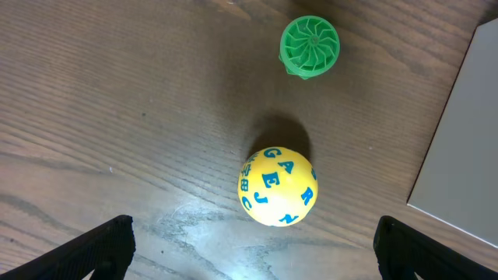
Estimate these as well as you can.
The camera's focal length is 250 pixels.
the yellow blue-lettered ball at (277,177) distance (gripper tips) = 0.092m
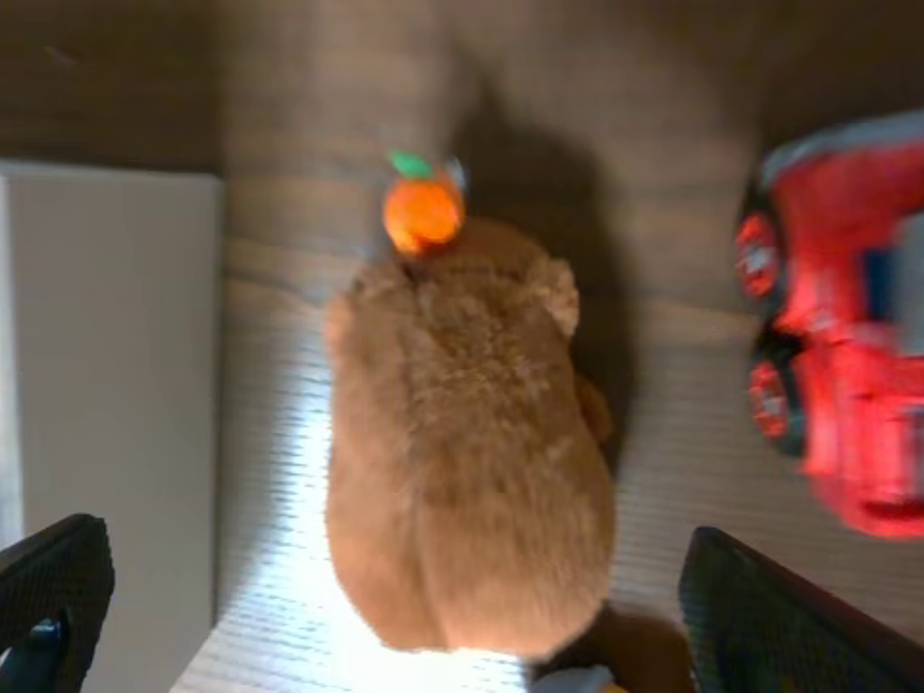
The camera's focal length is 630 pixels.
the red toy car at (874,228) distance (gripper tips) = 0.131m
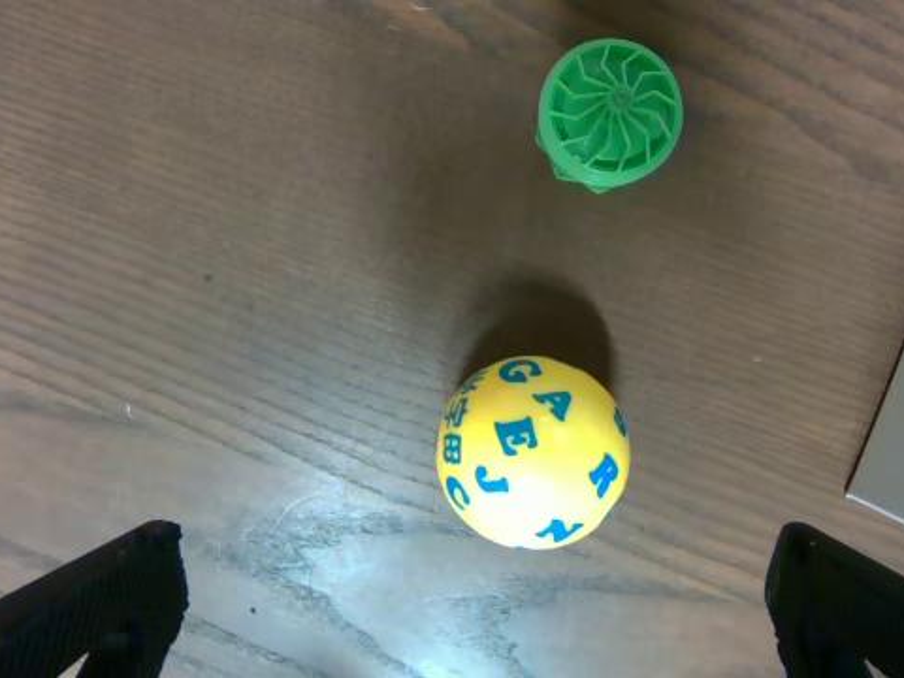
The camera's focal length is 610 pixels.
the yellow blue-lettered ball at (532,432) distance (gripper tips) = 0.092m
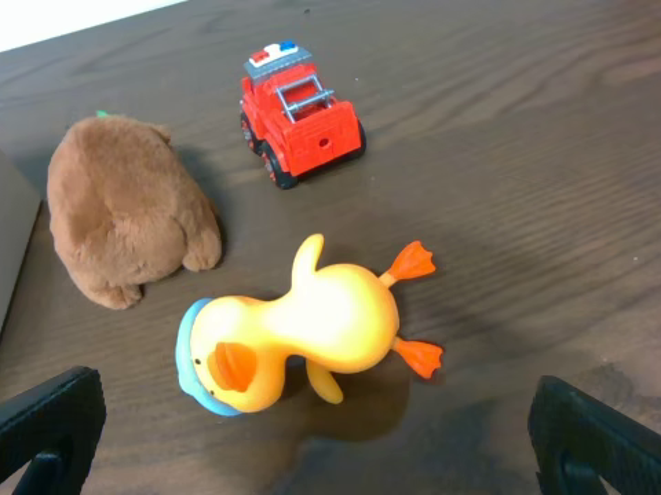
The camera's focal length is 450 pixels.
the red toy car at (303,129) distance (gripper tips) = 0.195m
